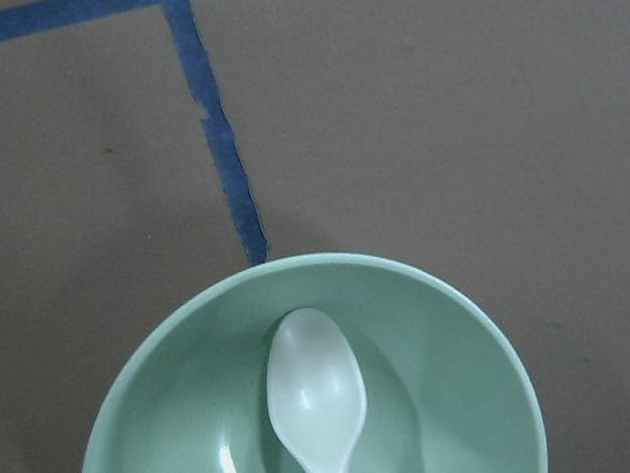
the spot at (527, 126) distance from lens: 24.4 centimeters
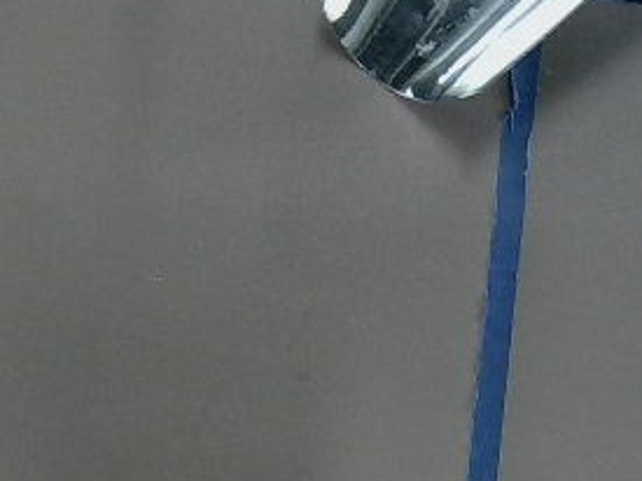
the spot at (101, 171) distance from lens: 37.2 centimeters
